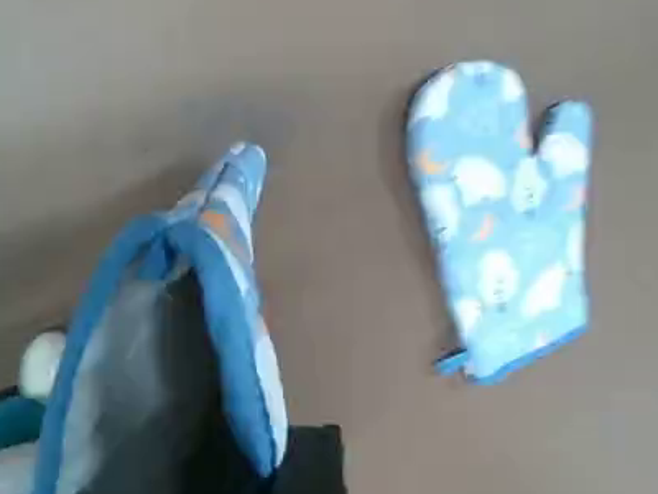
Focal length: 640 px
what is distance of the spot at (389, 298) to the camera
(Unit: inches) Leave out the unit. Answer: 19.9
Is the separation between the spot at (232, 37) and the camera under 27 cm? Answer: no
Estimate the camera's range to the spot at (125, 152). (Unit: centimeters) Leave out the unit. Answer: 40.2
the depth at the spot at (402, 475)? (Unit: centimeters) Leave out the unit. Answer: 54.9
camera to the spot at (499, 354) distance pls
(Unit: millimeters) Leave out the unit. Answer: 541
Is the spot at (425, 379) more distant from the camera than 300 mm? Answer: yes
